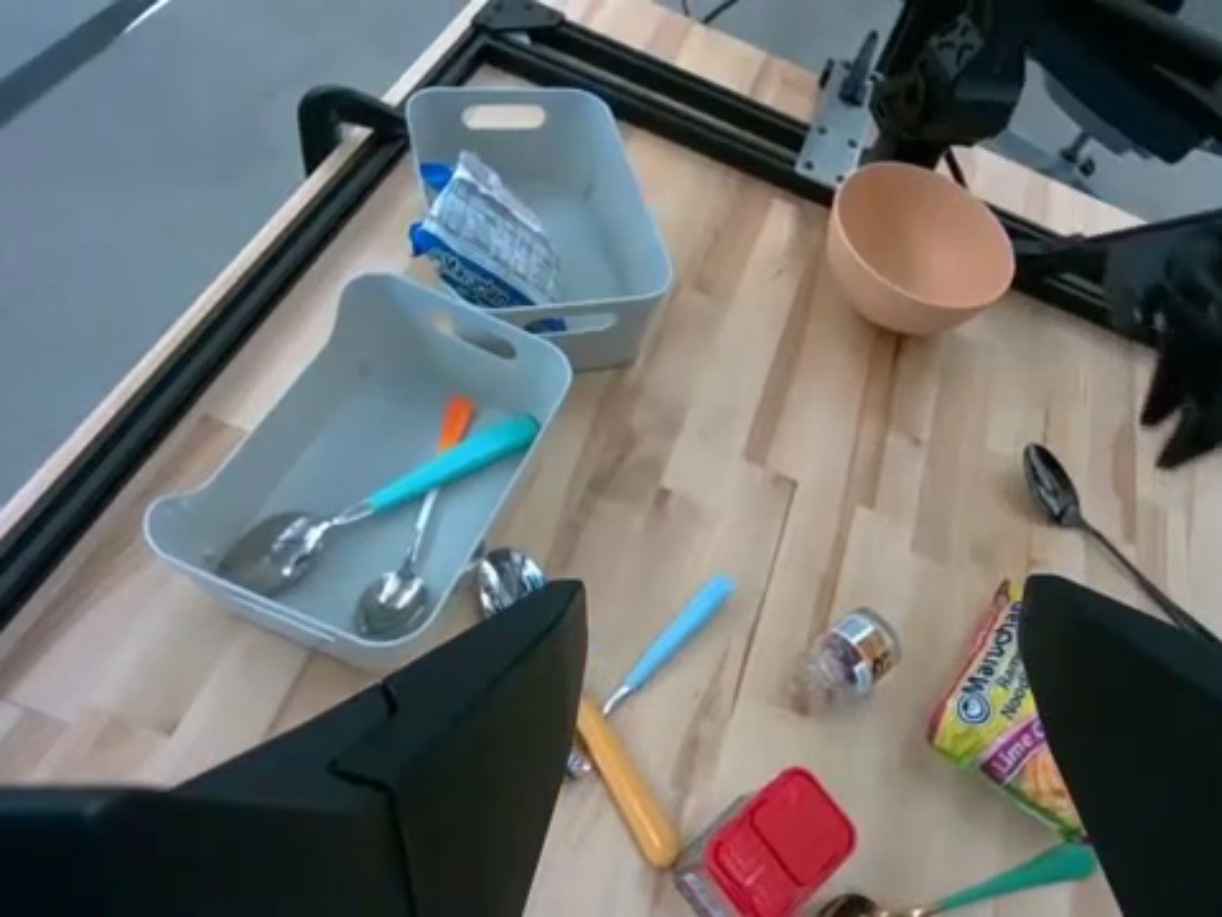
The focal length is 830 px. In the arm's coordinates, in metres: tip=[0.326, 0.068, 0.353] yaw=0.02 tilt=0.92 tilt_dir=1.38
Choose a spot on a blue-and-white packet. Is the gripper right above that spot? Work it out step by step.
Blue-and-white packet: at (484, 235)
Going straight down, the gripper lands at: (568, 871)
Offset right in the image: about -0.090 m
Offset up in the image: about 0.337 m
Image right, in the arm's axes = (cos(yaw), sin(yaw)) = (cos(0.02), sin(0.02)) = (1.000, 0.020)
Image up, in the arm's axes = (-sin(yaw), cos(yaw)) = (-0.020, 1.000)
Move = offset right * image right + offset up * image up = -0.090 * (1.000, 0.020) + 0.337 * (-0.020, 1.000) = (-0.097, 0.335) m
Target = tip + move = (0.326, 0.068) + (-0.097, 0.335) = (0.229, 0.403) m
Distance to move = sqrt((-0.097)^2 + 0.335^2) = 0.349 m
Lined up (within 0.02 m)? 0.349 >= 0.02, so no
